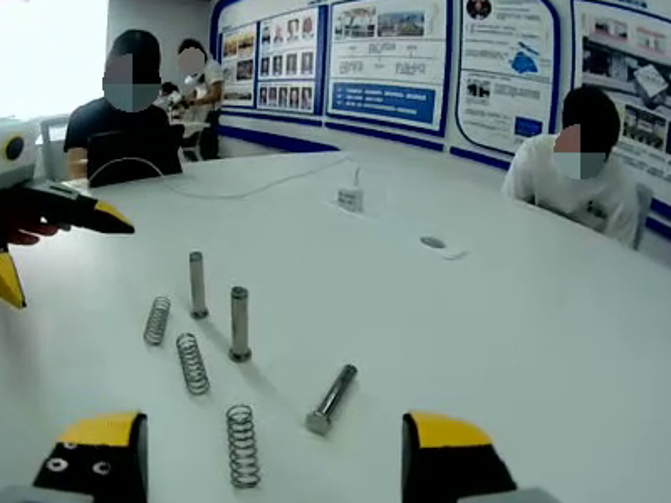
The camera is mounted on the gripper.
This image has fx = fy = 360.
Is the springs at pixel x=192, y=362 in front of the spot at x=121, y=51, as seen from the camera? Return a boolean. true
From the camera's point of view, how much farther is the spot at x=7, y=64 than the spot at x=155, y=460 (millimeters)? 2160mm
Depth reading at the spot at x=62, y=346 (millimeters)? 213mm
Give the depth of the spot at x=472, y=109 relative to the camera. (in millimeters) 2073mm
